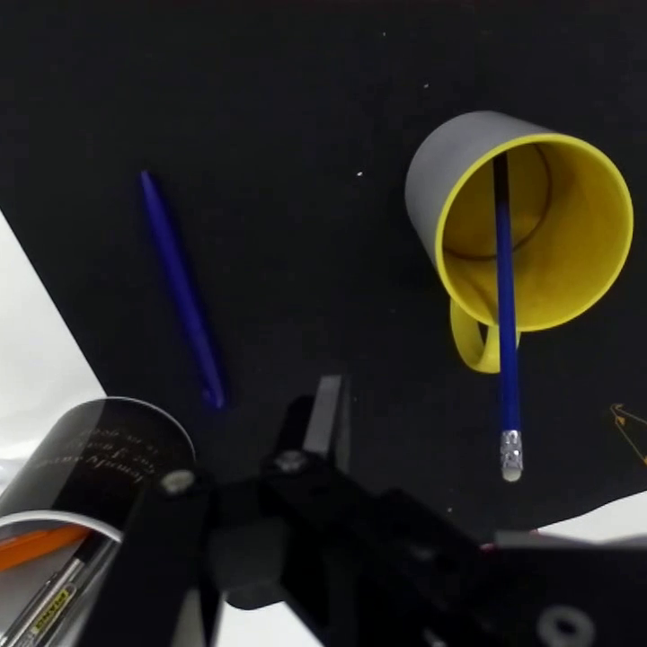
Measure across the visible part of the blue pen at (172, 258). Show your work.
True size ≈ 13.9 cm
Edge pixels: (145, 171), (220, 408)
Size in the image = √((220 − 145)² + (408 − 171)²) = 249 px
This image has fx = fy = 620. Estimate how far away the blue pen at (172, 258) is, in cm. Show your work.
Depth = focal length × true size ÷ size in the image = 620 × 13.9 ÷ 249 = 34.6 cm
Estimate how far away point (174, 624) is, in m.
0.07
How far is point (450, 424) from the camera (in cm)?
39.3
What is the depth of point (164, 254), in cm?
32.2
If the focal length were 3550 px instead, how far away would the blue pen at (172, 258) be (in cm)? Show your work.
Depth = focal length × true size ÷ size in the image = 3550 × 13.9 ÷ 249 = 198.2 cm
